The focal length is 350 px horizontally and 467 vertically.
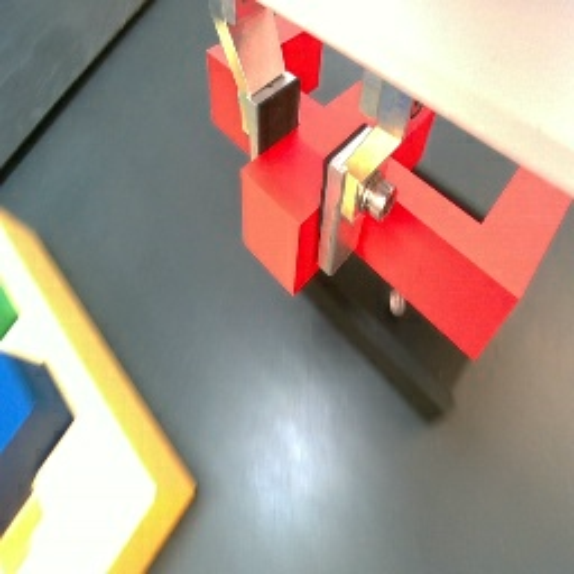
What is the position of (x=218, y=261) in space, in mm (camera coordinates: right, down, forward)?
(-47, -16, 268)

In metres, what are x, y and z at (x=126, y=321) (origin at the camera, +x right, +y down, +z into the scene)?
(-0.118, 0.019, 0.269)

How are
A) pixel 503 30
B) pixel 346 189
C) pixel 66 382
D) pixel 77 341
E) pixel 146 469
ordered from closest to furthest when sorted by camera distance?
pixel 503 30 < pixel 346 189 < pixel 146 469 < pixel 66 382 < pixel 77 341

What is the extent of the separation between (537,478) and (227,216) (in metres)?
0.23

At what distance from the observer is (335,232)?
139 mm

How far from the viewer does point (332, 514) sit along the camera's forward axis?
206 millimetres

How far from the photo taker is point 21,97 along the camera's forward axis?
33.2 cm

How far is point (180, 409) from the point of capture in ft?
0.79

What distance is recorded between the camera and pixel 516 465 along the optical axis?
193mm

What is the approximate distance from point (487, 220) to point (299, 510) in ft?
0.51

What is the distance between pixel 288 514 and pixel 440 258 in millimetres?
145

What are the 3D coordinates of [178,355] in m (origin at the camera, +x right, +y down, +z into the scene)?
(-0.074, 0.036, 0.253)

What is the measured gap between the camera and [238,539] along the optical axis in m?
0.21

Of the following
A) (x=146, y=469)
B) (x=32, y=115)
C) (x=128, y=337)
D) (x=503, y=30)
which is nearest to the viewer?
(x=503, y=30)

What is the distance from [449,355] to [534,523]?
0.08m

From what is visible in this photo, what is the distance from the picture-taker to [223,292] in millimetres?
259

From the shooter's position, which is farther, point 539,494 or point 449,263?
point 539,494

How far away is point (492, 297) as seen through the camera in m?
0.13

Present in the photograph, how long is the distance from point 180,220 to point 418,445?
0.21 metres

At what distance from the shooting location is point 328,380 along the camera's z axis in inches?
8.94

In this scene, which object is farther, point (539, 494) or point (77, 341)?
point (77, 341)

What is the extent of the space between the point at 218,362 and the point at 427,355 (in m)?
0.14

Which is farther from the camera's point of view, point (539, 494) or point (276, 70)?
point (539, 494)
